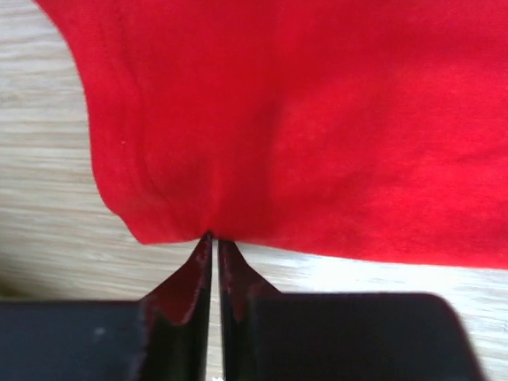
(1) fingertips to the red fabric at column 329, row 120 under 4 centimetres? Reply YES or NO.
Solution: NO.
